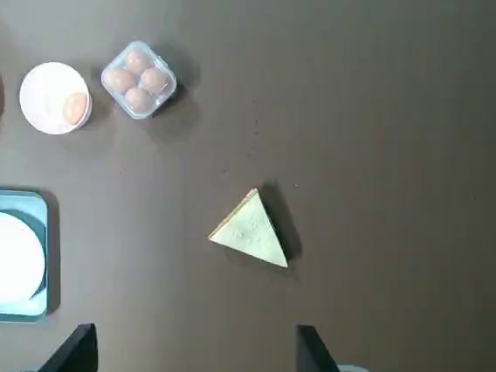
fingers to the sandwich near (x=249, y=232) forward along the approach axis ... 42.0 cm
the sandwich near (x=249, y=232) offset from gripper (L/R) ... 6.1 cm to the right
